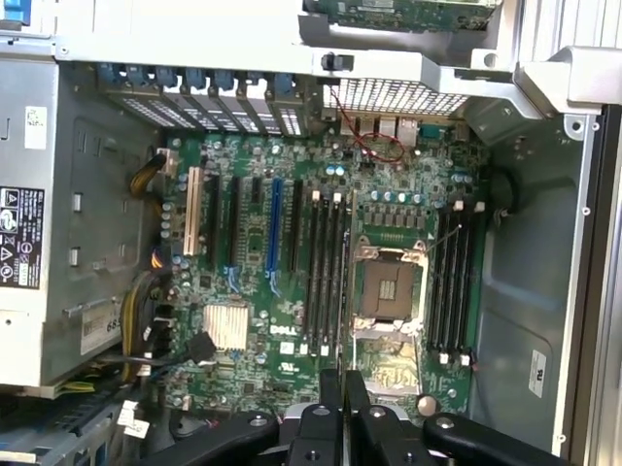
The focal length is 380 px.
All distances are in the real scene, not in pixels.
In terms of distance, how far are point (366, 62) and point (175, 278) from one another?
27.8 centimetres

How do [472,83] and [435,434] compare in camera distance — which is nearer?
[435,434]

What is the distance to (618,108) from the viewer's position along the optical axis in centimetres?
22.2

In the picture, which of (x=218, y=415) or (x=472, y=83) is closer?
(x=472, y=83)

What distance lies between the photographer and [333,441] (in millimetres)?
93

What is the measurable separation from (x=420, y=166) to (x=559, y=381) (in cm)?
22.1

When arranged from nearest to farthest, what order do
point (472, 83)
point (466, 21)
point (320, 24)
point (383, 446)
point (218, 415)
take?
point (383, 446)
point (472, 83)
point (466, 21)
point (320, 24)
point (218, 415)

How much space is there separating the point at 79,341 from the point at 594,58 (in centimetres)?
39.2

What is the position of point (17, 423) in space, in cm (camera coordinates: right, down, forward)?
(-23.3, 14.9, 30.3)

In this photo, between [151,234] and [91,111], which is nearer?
[91,111]

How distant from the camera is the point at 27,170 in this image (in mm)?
240

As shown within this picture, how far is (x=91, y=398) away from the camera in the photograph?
0.348 meters

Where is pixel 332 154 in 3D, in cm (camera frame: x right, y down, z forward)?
(2.3, -8.3, 38.1)

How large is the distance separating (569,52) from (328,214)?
0.732 feet

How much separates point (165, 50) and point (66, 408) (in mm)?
307

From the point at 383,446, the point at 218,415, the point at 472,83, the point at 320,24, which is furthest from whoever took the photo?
the point at 218,415

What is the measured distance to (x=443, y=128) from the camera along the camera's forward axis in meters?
0.367

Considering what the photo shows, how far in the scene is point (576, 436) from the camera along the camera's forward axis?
231mm

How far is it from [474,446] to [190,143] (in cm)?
36.5

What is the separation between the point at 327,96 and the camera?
314mm

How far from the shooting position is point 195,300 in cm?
38.8

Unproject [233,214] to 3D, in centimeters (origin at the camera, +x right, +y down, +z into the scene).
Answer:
(-7.5, -2.3, 37.9)

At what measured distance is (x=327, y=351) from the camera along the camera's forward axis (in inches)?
14.91
